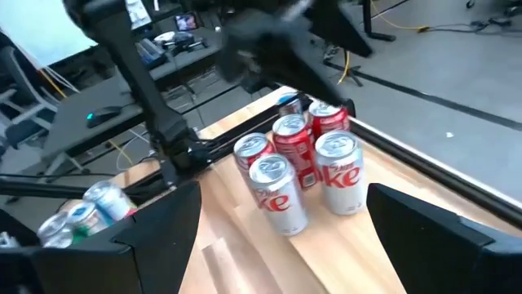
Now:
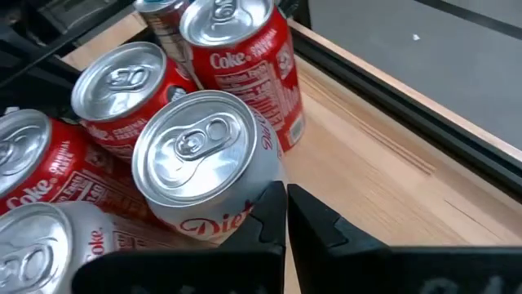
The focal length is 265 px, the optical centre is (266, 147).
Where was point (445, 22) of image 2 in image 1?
[477, 124]
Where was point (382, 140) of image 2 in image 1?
[395, 172]
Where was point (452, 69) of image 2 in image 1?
[487, 162]
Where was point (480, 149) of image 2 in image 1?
[445, 174]
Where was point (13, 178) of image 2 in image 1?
[259, 150]
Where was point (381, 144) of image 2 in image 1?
[394, 174]
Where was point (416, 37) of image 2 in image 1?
[449, 135]
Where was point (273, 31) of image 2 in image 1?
[342, 113]
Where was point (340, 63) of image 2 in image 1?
[372, 135]
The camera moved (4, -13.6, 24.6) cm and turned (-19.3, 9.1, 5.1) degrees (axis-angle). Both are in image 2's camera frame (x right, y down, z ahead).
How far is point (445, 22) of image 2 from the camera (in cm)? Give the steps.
Match in image 1: (477, 124)
Lens distortion: small
With the camera's turn undone = (477, 124) rotated by (19.3, -9.1, -5.1) degrees = (425, 18)
Disparity in x = 425 - 445 = -20 px
Pixels from centre = 425 - 266 = 159 px
Depth = (focal length * move right - pixels from centre * move ahead) / disparity = (265 * 4 - 159 * 24.6) / (-20) = (1060 - 3911.4) / (-20) = -2851.4 / (-20) = 142.6 cm
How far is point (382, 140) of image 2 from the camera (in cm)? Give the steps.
Match in image 1: (395, 172)
Lens distortion: small
With the camera's turn undone = (395, 172) rotated by (19.3, -9.1, -5.1) degrees = (347, 73)
Disparity in y = 73 - 140 = -67 px
Pixels from centre = 73 - 147 = -74 px
Depth = (focal length * move down - pixels from centre * move ahead) / disparity = (265 * (-13.6) - (-74) * 24.6) / (-67) = (-3604 - (-1820.4)) / (-67) = -1783.6 / (-67) = 26.6 cm
